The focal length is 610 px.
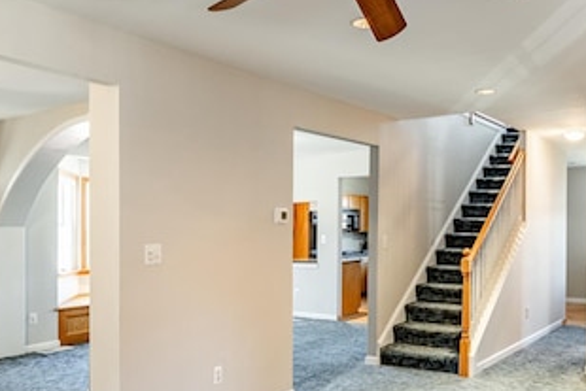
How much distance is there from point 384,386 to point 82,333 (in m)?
3.89

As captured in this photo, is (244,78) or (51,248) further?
(51,248)

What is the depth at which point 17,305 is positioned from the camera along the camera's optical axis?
6799 mm

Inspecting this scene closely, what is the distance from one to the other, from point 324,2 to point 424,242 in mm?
4210

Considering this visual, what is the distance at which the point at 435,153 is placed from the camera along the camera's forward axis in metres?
7.08

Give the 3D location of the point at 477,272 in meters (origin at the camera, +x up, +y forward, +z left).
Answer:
(-0.75, 5.66, -1.78)

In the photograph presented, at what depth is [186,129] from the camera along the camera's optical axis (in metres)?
4.03

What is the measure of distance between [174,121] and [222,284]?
111cm

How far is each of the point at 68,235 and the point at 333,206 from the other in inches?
140

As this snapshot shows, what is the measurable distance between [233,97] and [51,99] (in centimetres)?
211

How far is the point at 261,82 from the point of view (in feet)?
15.1

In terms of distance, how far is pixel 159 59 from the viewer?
3.91 metres

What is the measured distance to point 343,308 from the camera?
9069 mm

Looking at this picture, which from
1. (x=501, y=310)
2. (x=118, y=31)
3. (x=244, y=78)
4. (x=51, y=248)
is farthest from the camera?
(x=51, y=248)

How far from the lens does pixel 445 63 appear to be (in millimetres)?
4100

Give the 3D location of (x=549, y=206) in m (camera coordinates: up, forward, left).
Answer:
(-0.13, 7.21, -3.18)

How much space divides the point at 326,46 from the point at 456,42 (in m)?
0.79

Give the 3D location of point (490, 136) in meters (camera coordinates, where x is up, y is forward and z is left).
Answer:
(0.86, 8.68, -2.89)

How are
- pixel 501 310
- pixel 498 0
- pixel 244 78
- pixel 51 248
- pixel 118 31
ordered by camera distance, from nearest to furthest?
1. pixel 498 0
2. pixel 118 31
3. pixel 244 78
4. pixel 501 310
5. pixel 51 248

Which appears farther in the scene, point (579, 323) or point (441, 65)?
point (579, 323)

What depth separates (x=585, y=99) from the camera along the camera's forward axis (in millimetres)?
5061

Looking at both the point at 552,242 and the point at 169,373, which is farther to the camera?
the point at 552,242

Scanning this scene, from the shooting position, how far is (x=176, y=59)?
13.1 ft
